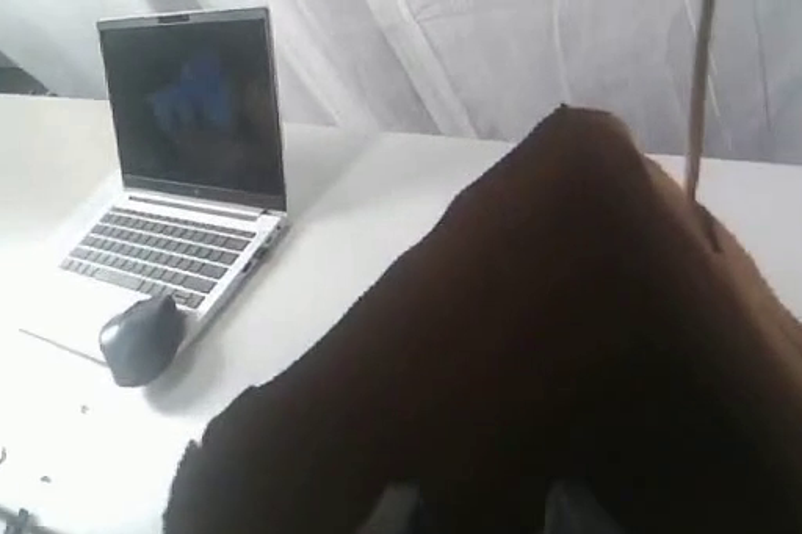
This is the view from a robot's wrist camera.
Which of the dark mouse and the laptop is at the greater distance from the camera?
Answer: the laptop
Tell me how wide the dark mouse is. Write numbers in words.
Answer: seventy-nine millimetres
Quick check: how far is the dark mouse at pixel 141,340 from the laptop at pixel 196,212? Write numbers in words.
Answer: two hundred fifteen millimetres
